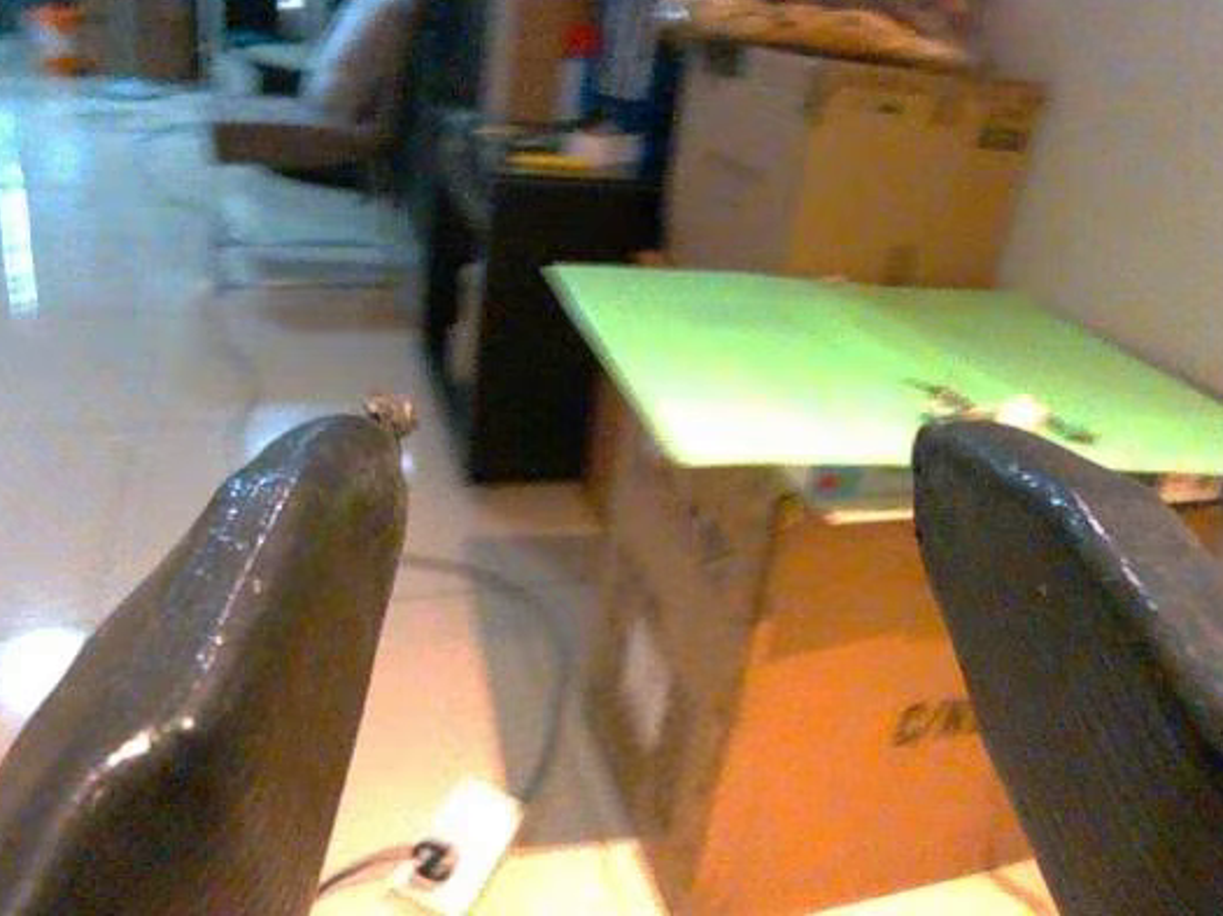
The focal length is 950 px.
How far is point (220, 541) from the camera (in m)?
0.071
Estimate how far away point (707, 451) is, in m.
0.709
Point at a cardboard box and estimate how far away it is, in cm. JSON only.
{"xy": [816, 164], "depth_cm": 107.8}
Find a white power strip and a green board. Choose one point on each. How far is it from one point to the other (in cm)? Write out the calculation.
White power strip: at (478, 816), depth: about 99.2 cm
Green board: at (748, 369), depth: about 86.3 cm
Gap across the image: about 53.9 cm
Depth gap = 99.2 - 86.3 = 12.9 cm
Straight-line distance = sqrt(gap across the image^2 + depth gap^2) = sqrt(53.9^2 + 12.9^2) = 55.4 cm
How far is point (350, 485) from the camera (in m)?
0.082
